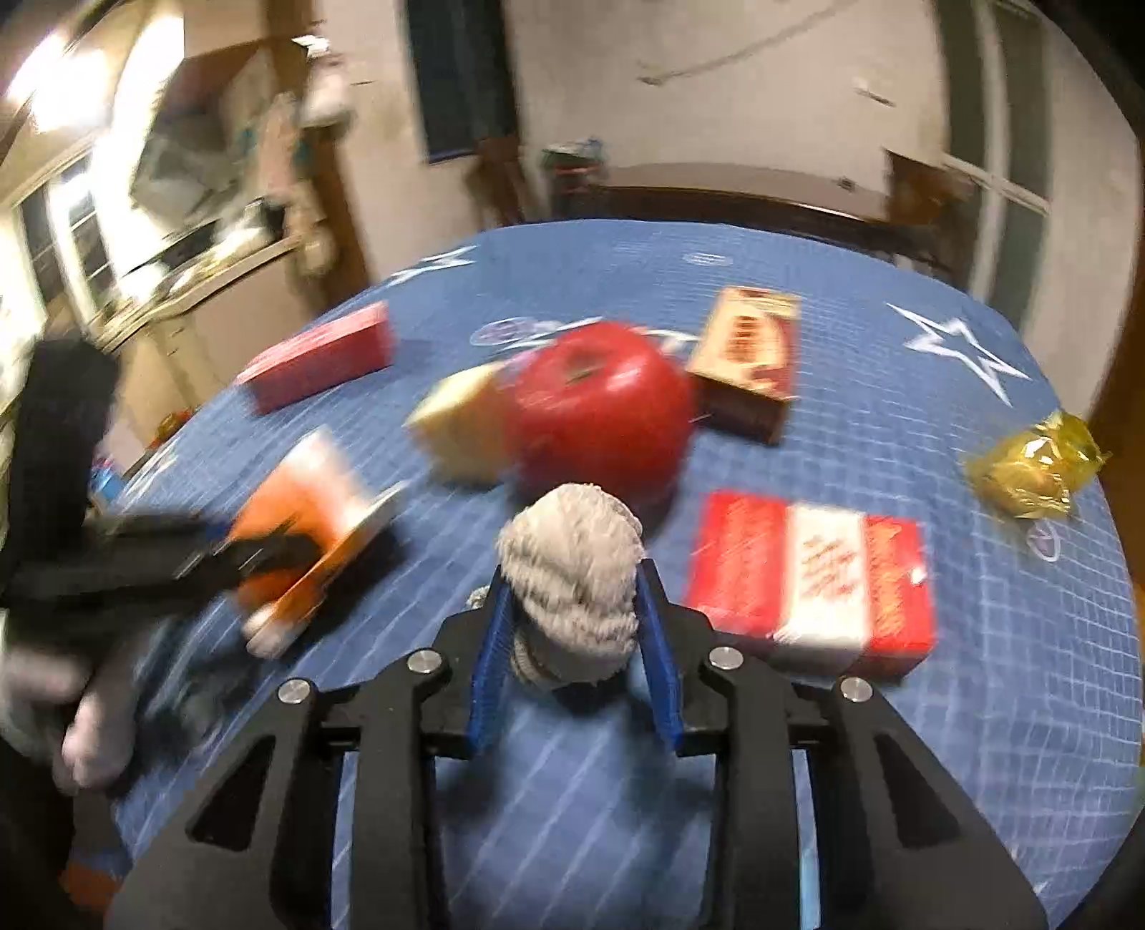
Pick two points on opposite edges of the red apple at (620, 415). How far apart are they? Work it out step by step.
Actual size ≈ 6.9 cm
Edges: (509, 401), (691, 425)
Size in pixels = √((691 - 509)² + (425 - 401)²) = 184 px
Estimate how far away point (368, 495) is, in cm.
20.5
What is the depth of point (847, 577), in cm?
12.2
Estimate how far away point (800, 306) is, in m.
0.31
